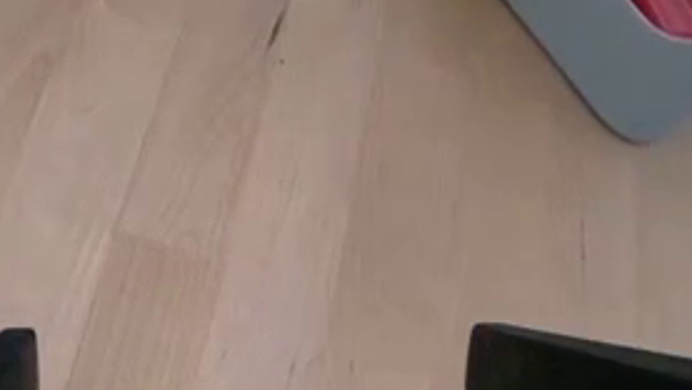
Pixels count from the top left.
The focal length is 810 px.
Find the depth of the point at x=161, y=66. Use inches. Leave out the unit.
14.0
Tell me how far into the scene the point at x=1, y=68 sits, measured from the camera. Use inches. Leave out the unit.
12.8
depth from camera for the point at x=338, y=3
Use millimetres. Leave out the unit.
410
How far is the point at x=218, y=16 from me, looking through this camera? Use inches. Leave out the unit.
14.9
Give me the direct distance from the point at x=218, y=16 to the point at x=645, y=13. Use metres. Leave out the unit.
0.200
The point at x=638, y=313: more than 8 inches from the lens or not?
Yes.
